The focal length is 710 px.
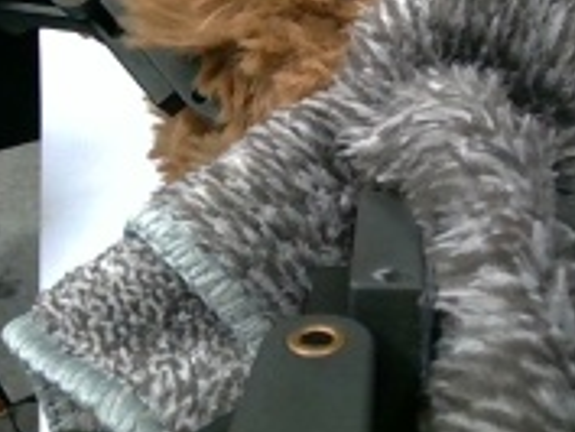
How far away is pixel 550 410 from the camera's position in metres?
0.064

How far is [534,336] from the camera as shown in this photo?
0.068m

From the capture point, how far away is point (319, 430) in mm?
59

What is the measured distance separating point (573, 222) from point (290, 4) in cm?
7.7

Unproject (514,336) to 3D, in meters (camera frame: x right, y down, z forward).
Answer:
(0.023, 0.012, 0.069)

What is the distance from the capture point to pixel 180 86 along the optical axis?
0.153m

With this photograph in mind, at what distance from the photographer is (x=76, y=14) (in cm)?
15.6

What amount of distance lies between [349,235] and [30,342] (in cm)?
4.5

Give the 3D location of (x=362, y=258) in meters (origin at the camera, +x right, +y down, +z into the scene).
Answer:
(0.009, 0.005, 0.079)

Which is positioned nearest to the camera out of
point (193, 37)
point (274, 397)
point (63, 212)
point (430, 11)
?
point (274, 397)

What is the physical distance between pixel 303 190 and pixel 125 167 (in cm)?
30.5

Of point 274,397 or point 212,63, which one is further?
point 212,63

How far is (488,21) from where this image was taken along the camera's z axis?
0.092m

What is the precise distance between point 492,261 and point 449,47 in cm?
3.5

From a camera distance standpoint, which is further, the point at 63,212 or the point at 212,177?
the point at 63,212

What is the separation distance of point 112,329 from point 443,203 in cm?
4.7

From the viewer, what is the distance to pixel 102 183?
388 mm

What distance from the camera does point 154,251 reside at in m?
0.099

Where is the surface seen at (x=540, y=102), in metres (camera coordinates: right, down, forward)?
(0.035, -0.016, 0.093)

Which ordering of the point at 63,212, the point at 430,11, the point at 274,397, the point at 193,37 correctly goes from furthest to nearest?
1. the point at 63,212
2. the point at 193,37
3. the point at 430,11
4. the point at 274,397

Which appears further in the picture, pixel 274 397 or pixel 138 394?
pixel 138 394

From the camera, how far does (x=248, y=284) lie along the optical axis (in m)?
0.098

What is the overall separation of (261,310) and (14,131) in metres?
1.419
